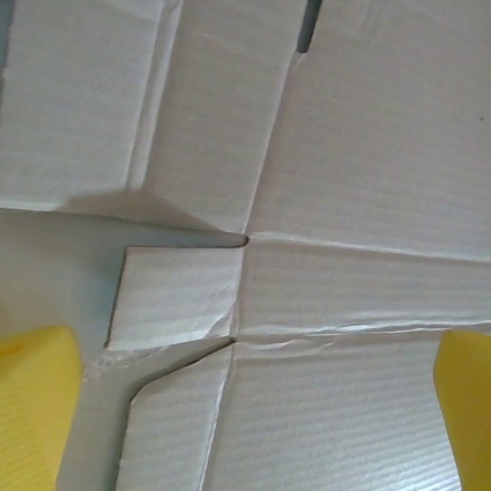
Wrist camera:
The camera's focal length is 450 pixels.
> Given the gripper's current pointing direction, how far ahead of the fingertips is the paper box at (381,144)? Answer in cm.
5.2 centimetres.
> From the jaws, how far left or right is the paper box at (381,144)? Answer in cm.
Right 3.4 centimetres.
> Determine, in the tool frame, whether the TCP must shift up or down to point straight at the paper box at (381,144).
Up.
